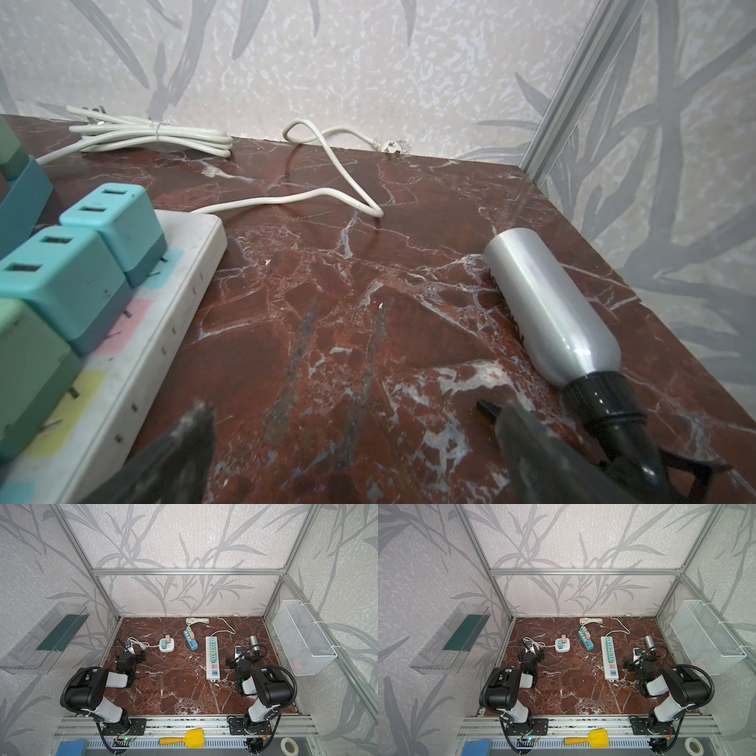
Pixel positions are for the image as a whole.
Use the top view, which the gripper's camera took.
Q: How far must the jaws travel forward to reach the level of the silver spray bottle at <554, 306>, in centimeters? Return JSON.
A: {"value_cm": 9}
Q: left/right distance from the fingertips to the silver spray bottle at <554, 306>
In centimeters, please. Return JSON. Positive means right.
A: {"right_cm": 14}
